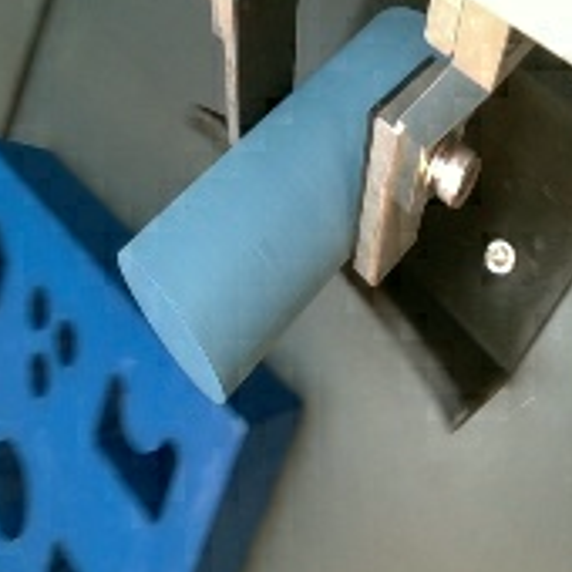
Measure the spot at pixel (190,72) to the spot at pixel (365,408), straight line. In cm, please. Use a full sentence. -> The straight-line distance between the spot at pixel (190,72) and the spot at pixel (365,408) is 16.5cm.
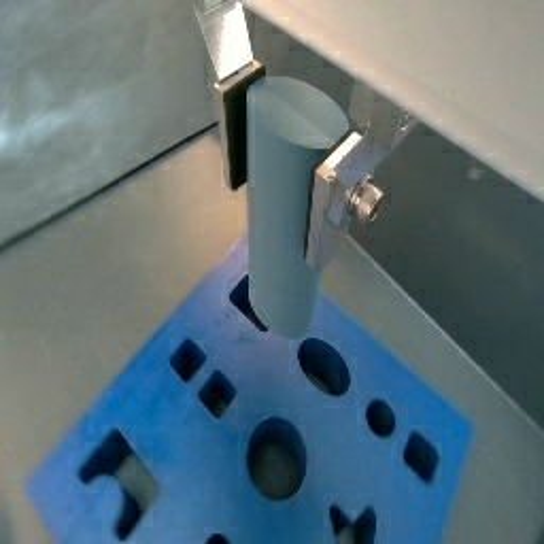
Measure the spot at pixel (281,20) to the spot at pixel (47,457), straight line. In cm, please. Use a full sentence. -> The straight-line distance between the spot at pixel (281,20) and the spot at pixel (47,457) is 25.0cm.
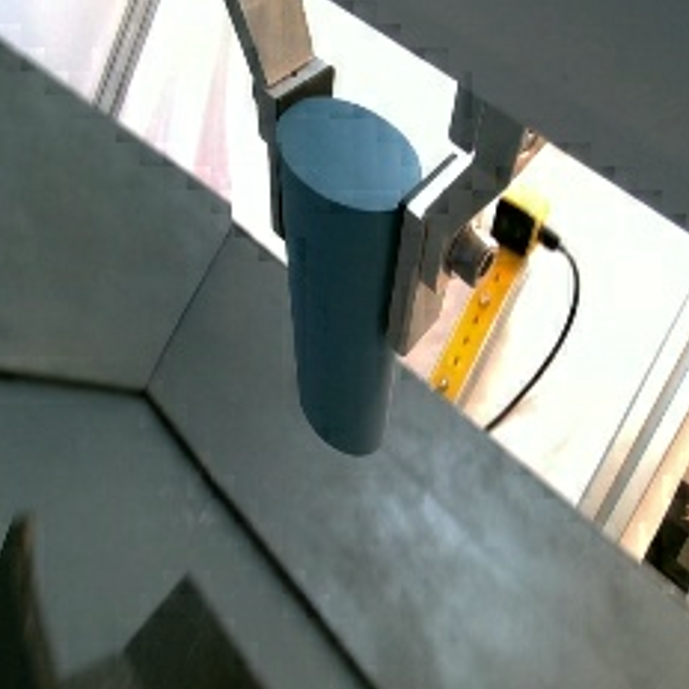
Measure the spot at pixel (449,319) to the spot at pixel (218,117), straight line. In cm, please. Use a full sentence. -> The straight-line distance between the spot at pixel (449,319) and the spot at pixel (218,117) is 45.5cm.
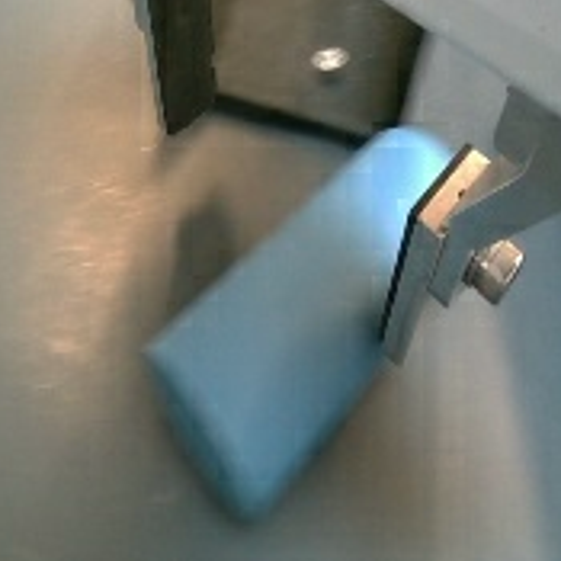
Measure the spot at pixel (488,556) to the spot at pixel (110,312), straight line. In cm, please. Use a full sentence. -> The straight-line distance between the spot at pixel (488,556) and the spot at pixel (110,312) is 12.0cm.
